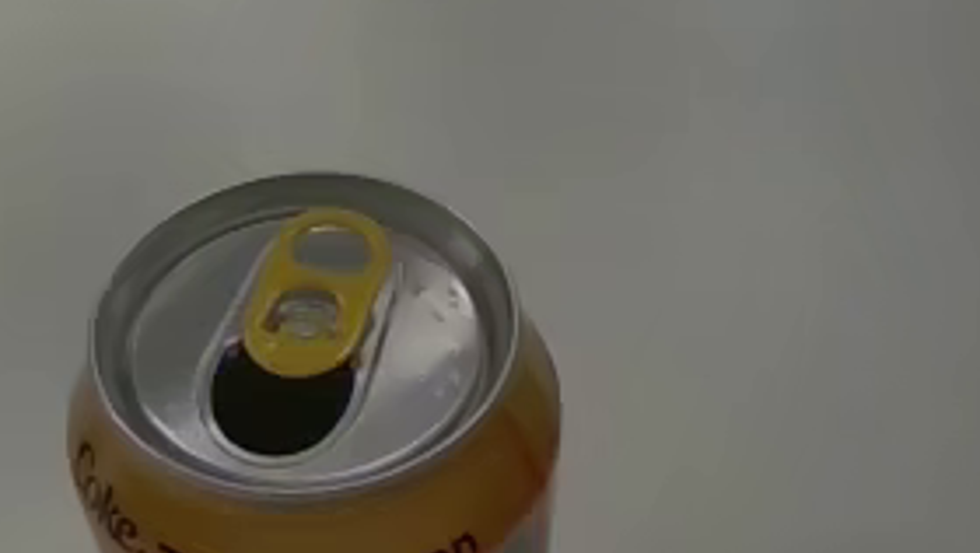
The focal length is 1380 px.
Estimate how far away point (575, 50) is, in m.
0.41
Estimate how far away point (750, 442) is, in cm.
31.1
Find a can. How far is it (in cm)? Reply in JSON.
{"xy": [316, 488], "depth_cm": 16.2}
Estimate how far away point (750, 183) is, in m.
0.37
